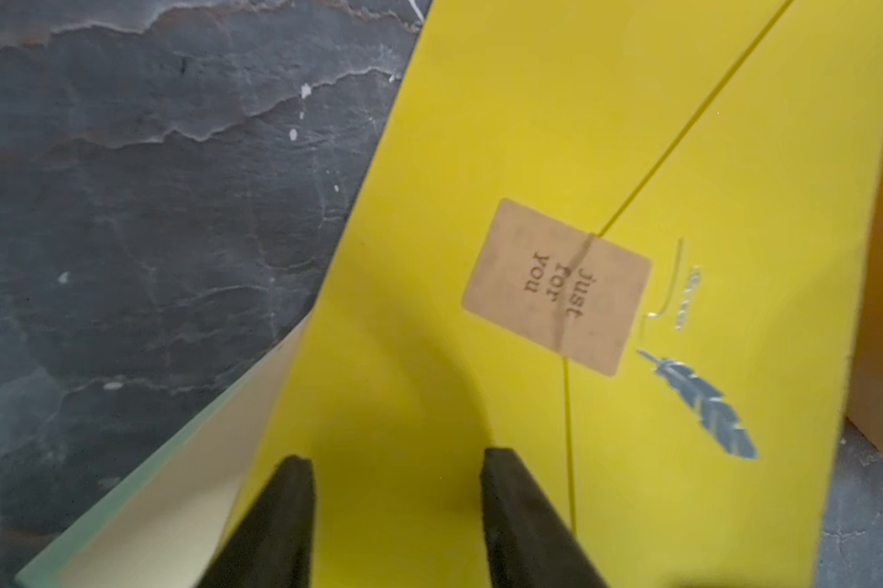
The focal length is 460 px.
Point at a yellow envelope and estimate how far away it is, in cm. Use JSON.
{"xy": [653, 73], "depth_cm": 11.5}
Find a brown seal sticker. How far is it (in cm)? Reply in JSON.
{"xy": [558, 285], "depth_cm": 11.0}
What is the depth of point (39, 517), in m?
0.088
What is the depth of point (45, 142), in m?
0.084
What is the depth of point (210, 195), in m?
0.097
